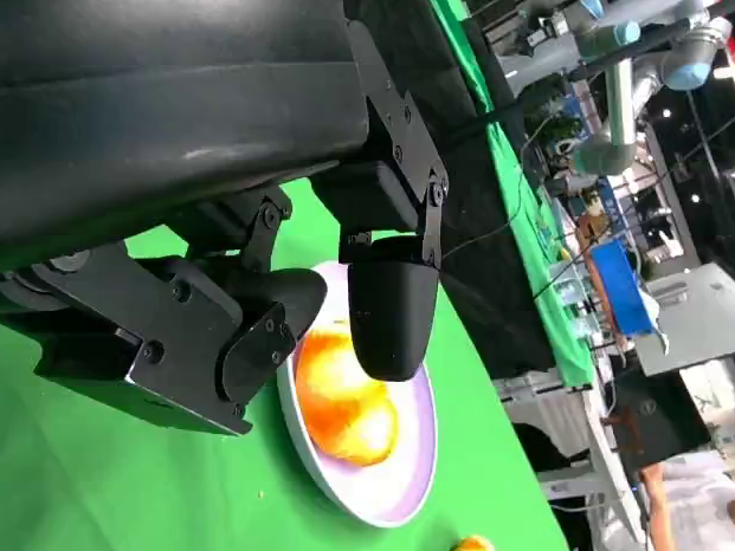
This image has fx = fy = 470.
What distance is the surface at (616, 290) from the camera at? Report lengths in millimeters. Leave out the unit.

1091

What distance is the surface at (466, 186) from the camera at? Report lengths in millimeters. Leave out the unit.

1040

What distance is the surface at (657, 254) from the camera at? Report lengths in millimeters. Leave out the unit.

5328

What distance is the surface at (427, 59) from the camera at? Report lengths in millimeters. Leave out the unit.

970

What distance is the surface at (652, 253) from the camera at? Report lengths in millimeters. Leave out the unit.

5345

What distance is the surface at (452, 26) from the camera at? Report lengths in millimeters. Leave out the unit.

1000

